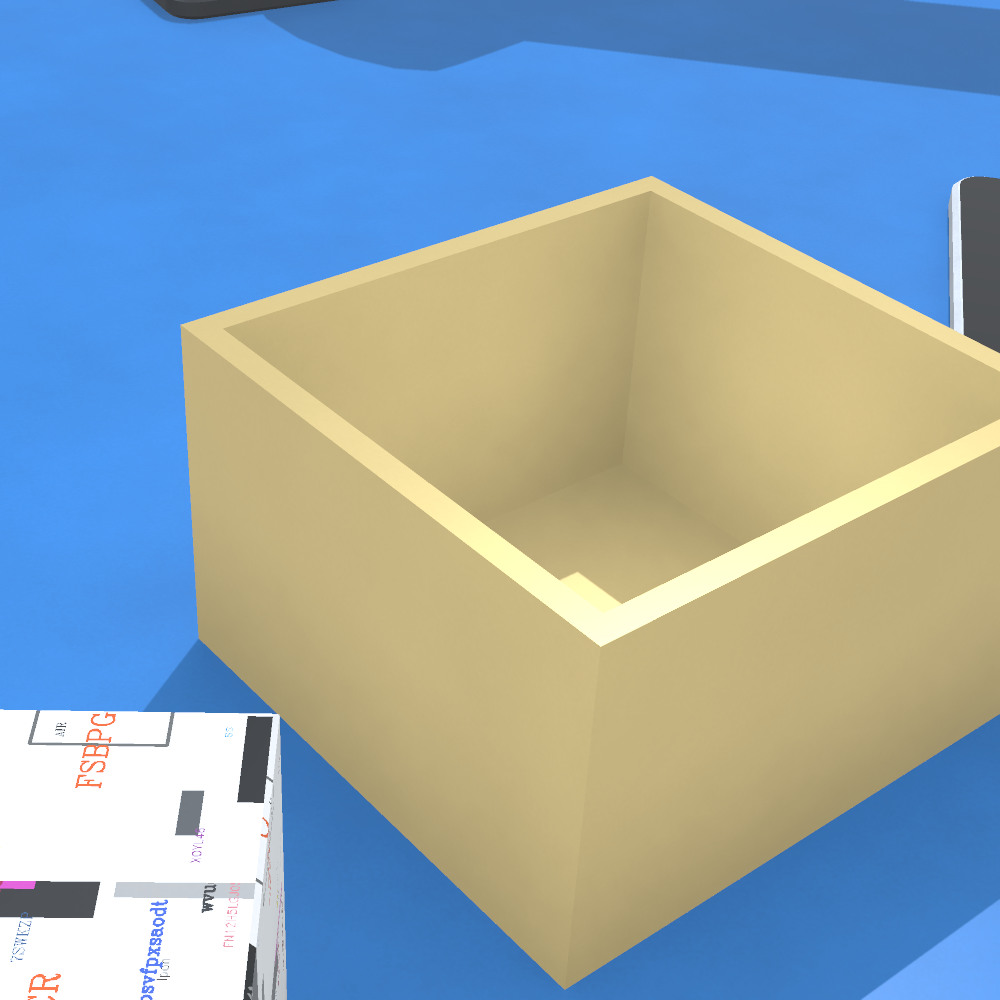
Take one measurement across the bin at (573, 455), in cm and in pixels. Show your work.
Actual size ≈ 12.7 cm
Endpoints: (439, 243), (812, 832)
Size in the image = √((812 − 439)² + (832 − 243)²) = 697 px
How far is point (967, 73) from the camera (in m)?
0.619
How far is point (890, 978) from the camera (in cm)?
28.5
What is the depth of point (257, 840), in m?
0.220
